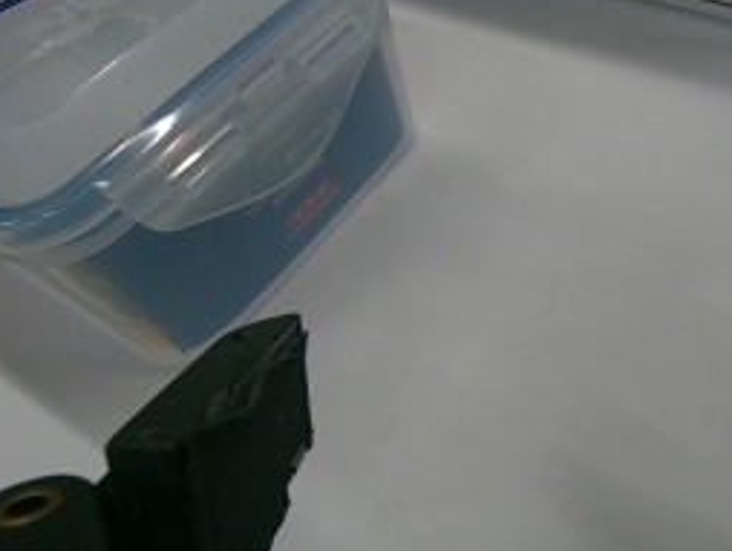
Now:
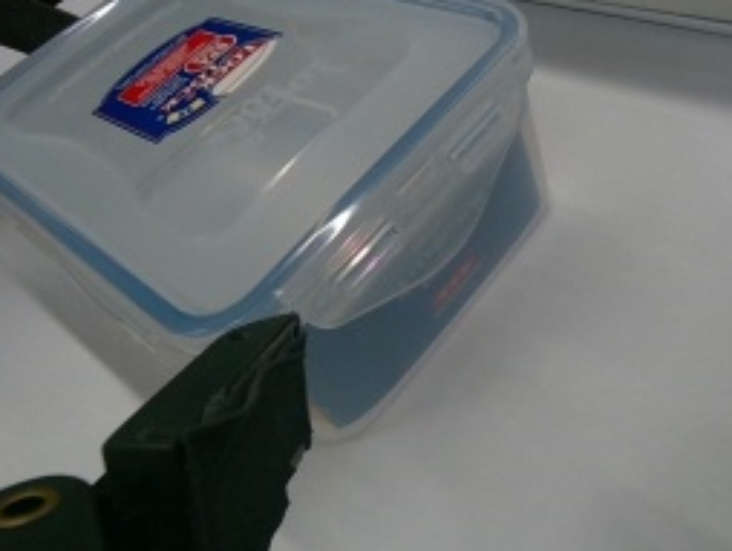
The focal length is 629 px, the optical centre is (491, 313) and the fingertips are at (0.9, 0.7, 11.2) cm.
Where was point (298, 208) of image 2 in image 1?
[127, 100]
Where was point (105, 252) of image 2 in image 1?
out of view
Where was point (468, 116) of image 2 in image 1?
[318, 22]
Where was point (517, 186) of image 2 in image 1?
[376, 107]
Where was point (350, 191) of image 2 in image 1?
[185, 88]
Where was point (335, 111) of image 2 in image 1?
[177, 5]
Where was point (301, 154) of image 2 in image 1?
[136, 47]
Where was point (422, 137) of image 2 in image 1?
[268, 36]
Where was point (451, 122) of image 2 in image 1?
[300, 25]
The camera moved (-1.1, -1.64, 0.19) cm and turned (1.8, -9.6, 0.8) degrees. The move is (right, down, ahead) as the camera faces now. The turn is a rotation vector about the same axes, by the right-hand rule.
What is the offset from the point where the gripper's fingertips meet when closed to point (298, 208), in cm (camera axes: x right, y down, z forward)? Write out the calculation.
Same point in image 1: (127, 100)
Lens distortion: small
Without the rotation = (127, 100) rotated by (-1.8, 9.6, -0.8) degrees = (257, 141)
Parallax in y = 141 - 208 = -67 px
Pixels from centre = 141 - 313 = -172 px
Depth = (focal length * move down - pixels from centre * move ahead) / parallax = (629 * (-1.64) - (-172) * 0.19) / (-67) = (-1031.56 - (-32.68)) / (-67) = -998.88 / (-67) = 14.9 cm
Right of the camera = (x - centre x) * depth / focal length = (298 - 491) * 14.9 / 629 = -4.6 cm
Down from the camera = (y - centre y) * depth / focal length = (208 - 313) * 14.9 / 629 = -2.5 cm
Offset = (right, down, depth) - fingertips = (-4.6, -2.5, 14.9) - (0.9, 0.7, 11.2) = (-5.5, -3.2, 3.7) cm
Between the fingers? no
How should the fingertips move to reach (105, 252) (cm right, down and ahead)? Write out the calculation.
Same point in image 1: out of view, so can't triangulate
Depth by eye ≈ 15.8 cm
Right of the camera = (x - centre x) * depth / focal length = (105 - 491) * 15.8 / 629 = -9.7 cm
Down from the camera = (y - centre y) * depth / focal length = (252 - 313) * 15.8 / 629 = -1.5 cm
Offset = (right, down, depth) - fingertips = (-9.7, -1.5, 15.8) - (0.9, 0.7, 11.2) = (-10.6, -2.2, 4.6) cm
Between the fingers? no
